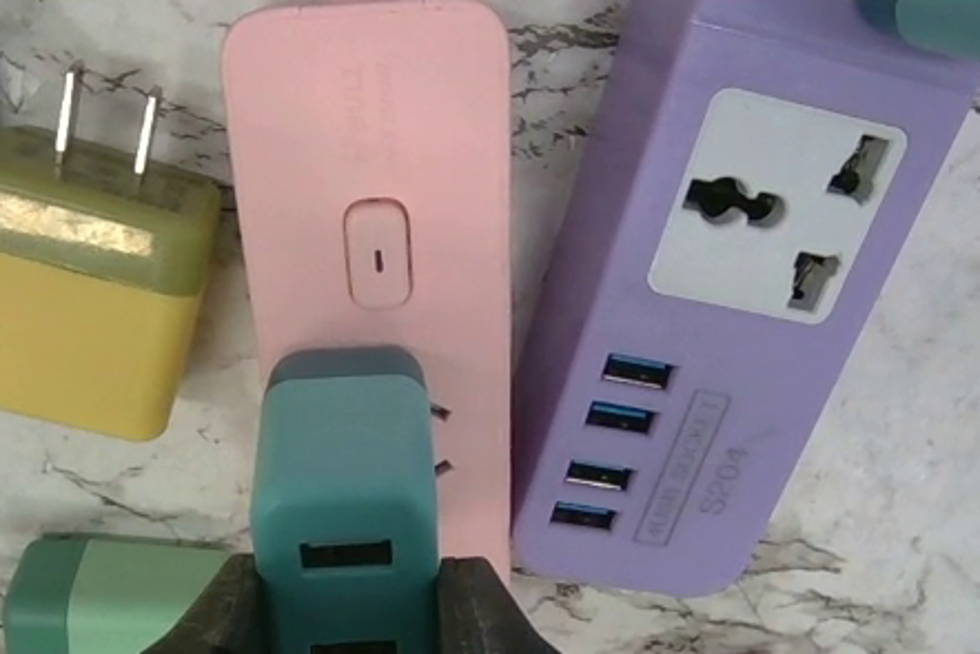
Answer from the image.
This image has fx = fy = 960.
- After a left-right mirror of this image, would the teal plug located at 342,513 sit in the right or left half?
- right
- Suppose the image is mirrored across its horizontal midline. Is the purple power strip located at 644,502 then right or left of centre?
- right
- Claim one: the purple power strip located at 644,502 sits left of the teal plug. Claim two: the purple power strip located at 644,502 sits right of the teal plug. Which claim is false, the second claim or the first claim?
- the first claim
